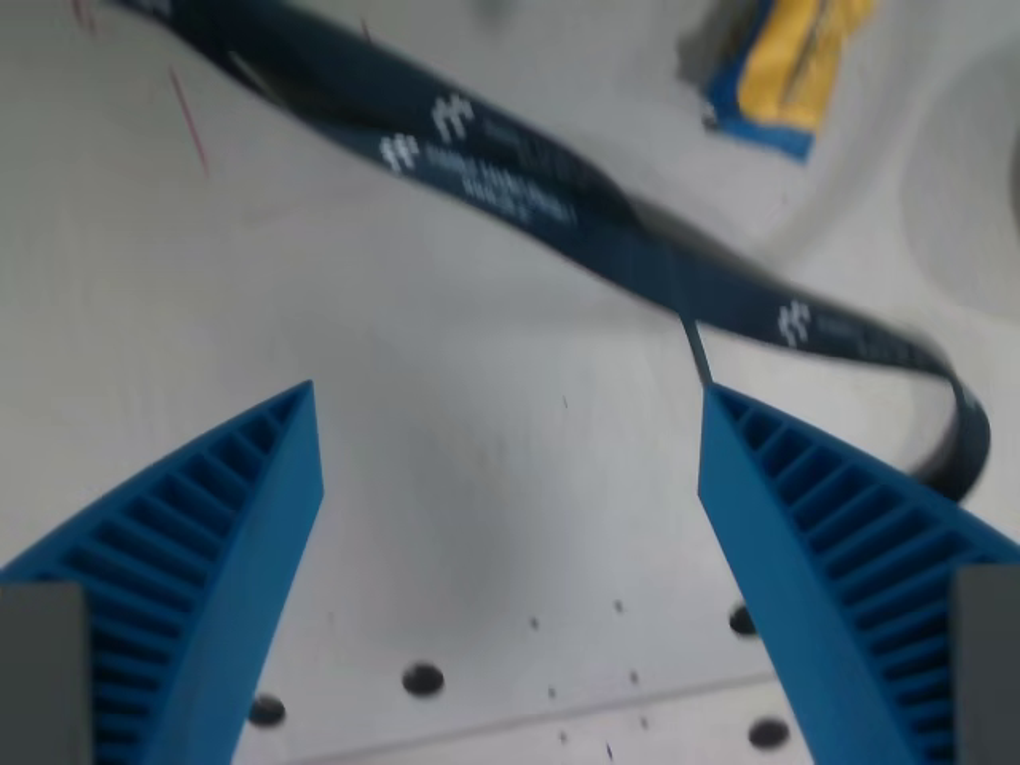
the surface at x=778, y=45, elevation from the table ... 28 millimetres
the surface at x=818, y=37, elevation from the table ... 28 millimetres
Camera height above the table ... 328 millimetres
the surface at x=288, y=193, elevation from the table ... 0 millimetres
